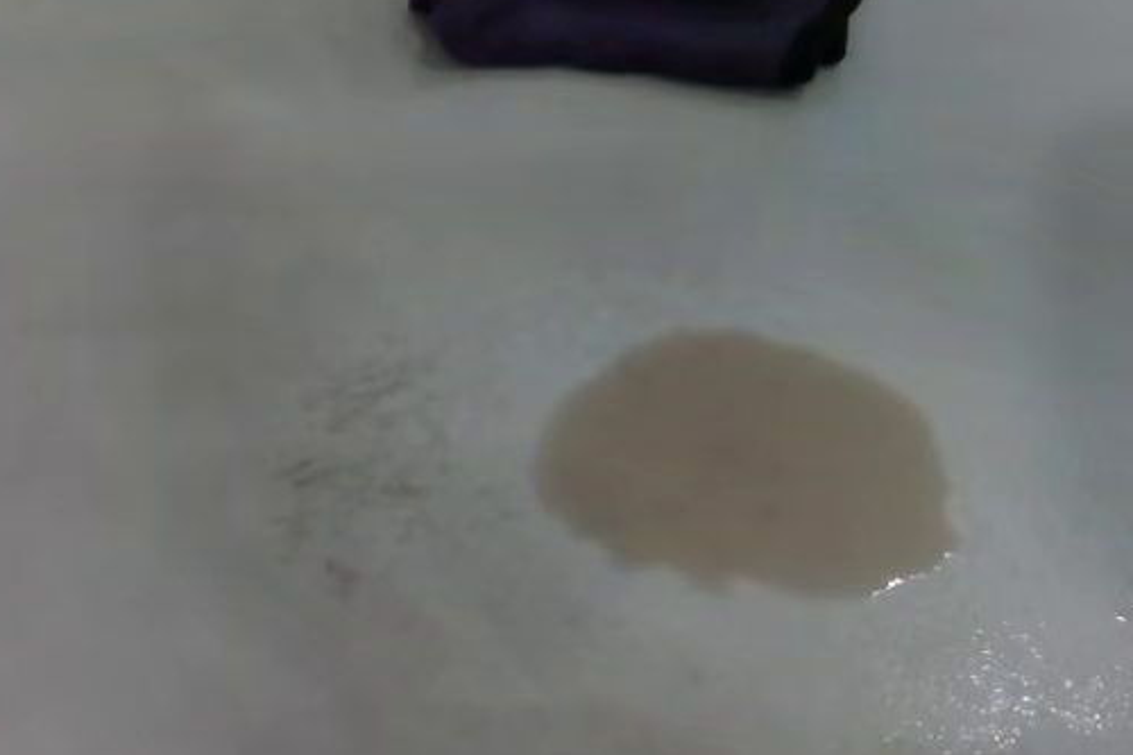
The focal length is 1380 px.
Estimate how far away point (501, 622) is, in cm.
30.7
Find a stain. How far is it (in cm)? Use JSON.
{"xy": [728, 456], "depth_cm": 32.9}
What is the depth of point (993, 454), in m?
0.322
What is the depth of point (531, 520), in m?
0.323
